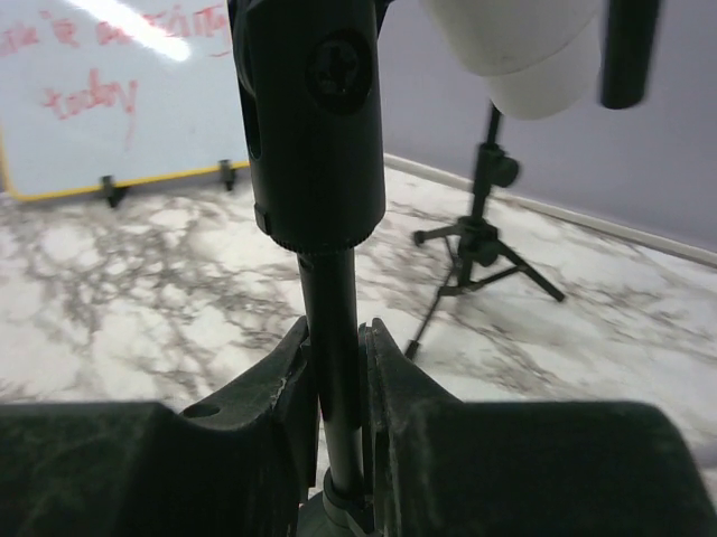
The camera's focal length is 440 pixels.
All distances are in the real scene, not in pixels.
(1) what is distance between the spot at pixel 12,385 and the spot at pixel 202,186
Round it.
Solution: roughly 0.33 m
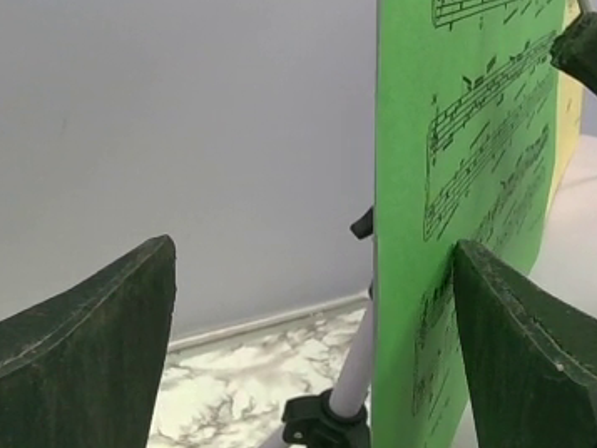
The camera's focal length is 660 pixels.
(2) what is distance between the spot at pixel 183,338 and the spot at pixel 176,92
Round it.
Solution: roughly 0.35 m
